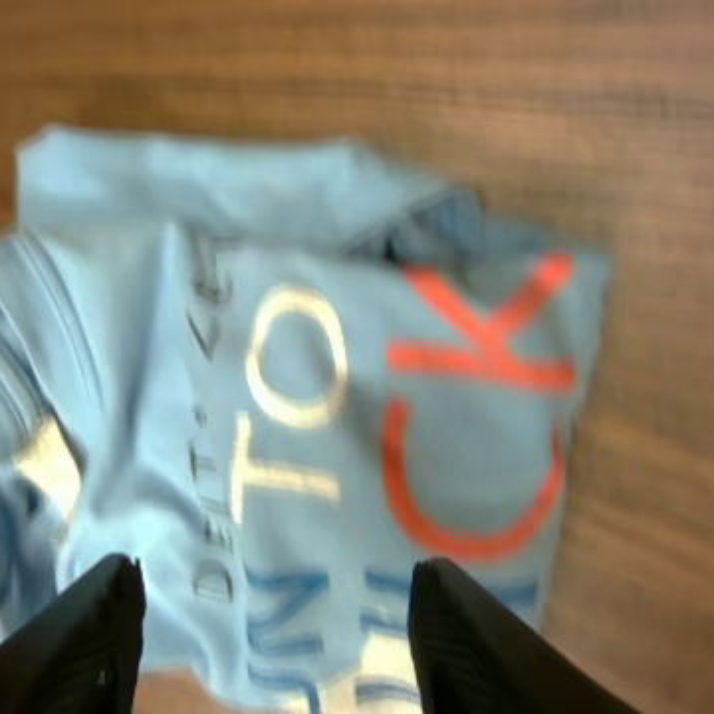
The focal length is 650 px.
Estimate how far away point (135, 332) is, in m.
0.21
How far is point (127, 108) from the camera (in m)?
0.25
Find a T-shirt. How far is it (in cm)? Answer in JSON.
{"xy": [260, 354], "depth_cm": 18.8}
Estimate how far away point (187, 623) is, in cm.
22.5
